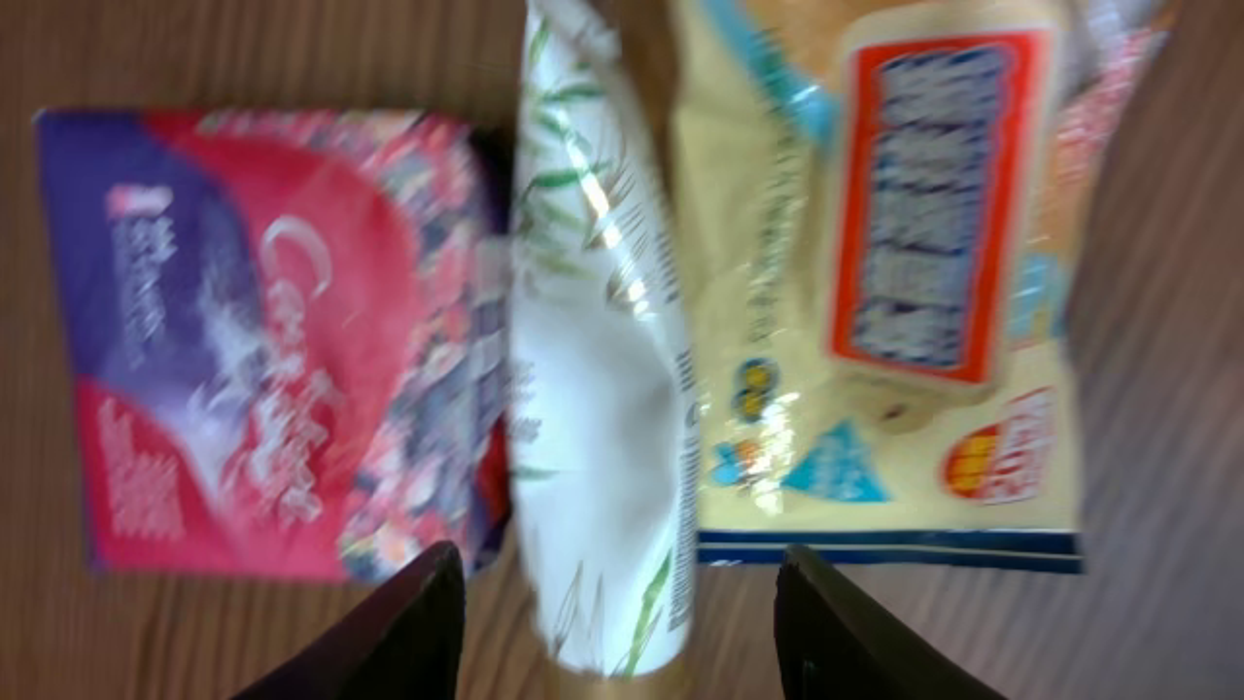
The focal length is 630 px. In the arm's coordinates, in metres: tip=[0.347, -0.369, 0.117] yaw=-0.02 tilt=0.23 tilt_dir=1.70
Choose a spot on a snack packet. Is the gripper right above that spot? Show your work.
Snack packet: pixel (603, 409)
Where the gripper would land: (626, 435)
Offset right in the image ~ -0.006 m
Offset up in the image ~ 0.007 m
Image right, in the arm's axes = (cos(yaw), sin(yaw)) = (cos(-0.02), sin(-0.02)) = (1.000, -0.020)
Image up, in the arm's axes = (-sin(yaw), cos(yaw)) = (0.020, 1.000)
Move = offset right * image right + offset up * image up = -0.006 * (1.000, -0.020) + 0.007 * (0.020, 1.000) = (-0.006, 0.007) m
Goal = tip + move = (0.347, -0.369) + (-0.006, 0.007) = (0.341, -0.362) m
Length of the move = sqrt((-0.006)**2 + 0.007**2) = 0.009 m
Lined up (within 0.02 m)? 0.009 < 0.02, so yes
